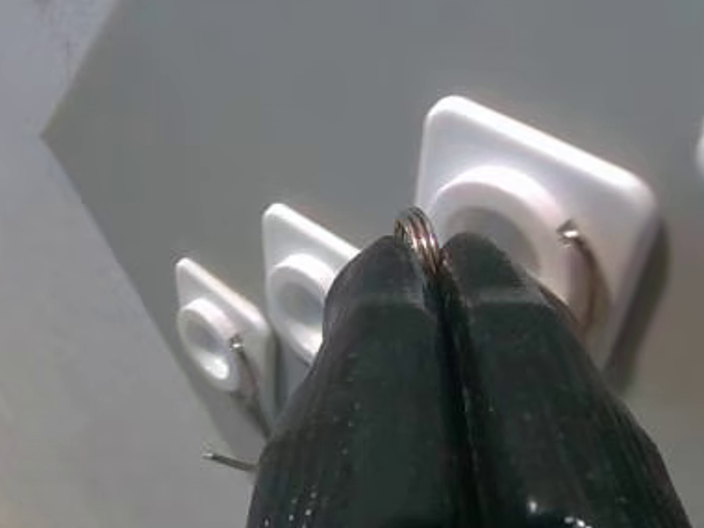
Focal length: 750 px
What distance is pixel [578, 273] from the camera at, in centimeters? 11.1 cm
Estimate depth: pixel [517, 86]. Answer in centimeters. 11.2 cm
In terms of distance from the camera, by what margin does pixel [121, 321] exceed pixel [664, 273], in centimeters? 19.3 cm
Next, the distance between pixel [517, 86] and pixel [664, 273]. Answer in centimeters. 3.5 cm
how much further is pixel [241, 430] than pixel [619, 319] from the cam
Answer in centimeters. 13.7 cm
How far is it from pixel [578, 273] over to pixel [619, 319], in centimeters? 1.1 cm
depth of pixel [375, 332]
Answer in centimeters. 7.2 cm
